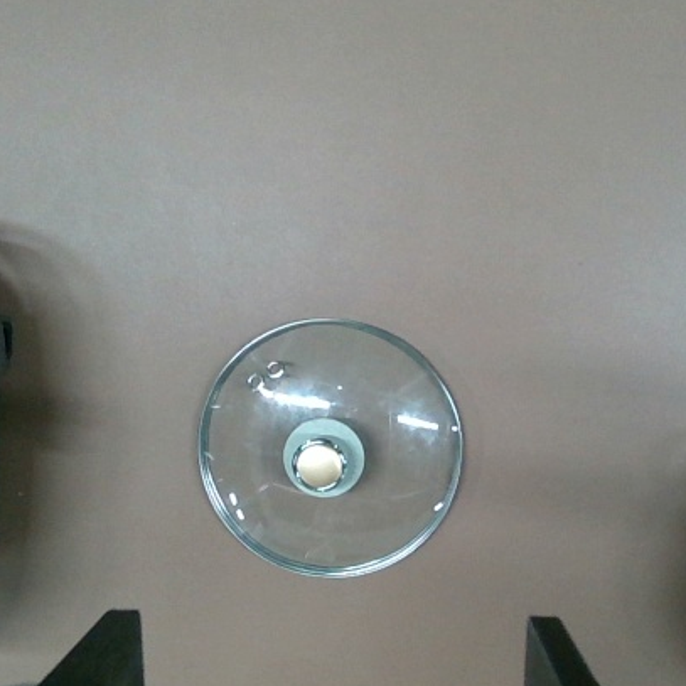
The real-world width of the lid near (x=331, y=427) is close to 9.4 inches.
